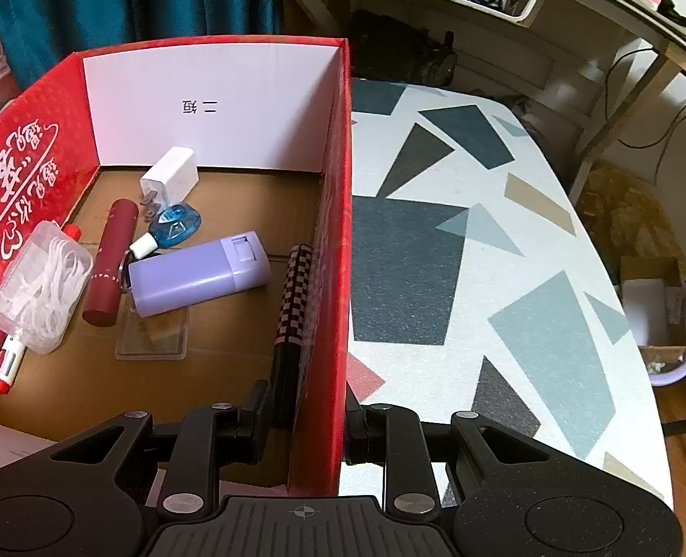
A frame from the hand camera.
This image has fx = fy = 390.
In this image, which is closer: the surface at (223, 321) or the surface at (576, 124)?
surface at (223, 321)
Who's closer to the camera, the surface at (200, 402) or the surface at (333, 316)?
surface at (333, 316)
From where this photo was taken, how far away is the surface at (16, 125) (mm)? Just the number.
181
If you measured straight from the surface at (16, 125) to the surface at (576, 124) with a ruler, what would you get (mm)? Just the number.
1189
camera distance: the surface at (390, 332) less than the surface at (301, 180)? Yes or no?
yes
